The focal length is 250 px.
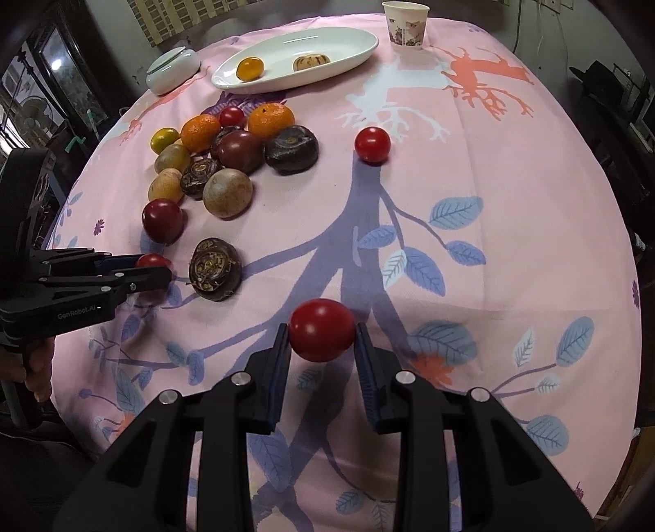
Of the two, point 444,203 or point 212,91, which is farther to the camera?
point 212,91

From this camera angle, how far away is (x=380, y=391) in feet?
0.233

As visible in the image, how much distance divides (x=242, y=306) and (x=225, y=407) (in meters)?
0.106

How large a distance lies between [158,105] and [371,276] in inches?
22.21

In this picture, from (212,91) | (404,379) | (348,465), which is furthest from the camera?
(212,91)

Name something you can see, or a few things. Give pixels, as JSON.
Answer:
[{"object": "plate", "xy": [352, 50]}]

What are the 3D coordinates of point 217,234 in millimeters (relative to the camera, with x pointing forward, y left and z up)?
(191, 88, 27)

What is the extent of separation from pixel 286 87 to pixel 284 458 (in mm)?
353

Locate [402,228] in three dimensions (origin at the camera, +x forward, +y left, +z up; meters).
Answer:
(0.163, -0.052, 0.026)

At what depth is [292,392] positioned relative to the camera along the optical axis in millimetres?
131

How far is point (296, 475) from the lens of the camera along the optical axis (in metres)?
0.113

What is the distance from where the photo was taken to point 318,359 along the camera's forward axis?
4.18 inches

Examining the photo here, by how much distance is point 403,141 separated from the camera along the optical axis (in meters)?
0.191

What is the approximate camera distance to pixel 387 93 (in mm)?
221

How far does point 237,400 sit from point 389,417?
0.046 metres

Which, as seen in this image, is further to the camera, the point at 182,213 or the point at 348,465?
the point at 182,213

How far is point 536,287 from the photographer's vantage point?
12.2 centimetres

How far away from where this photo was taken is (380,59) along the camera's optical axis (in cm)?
26.2
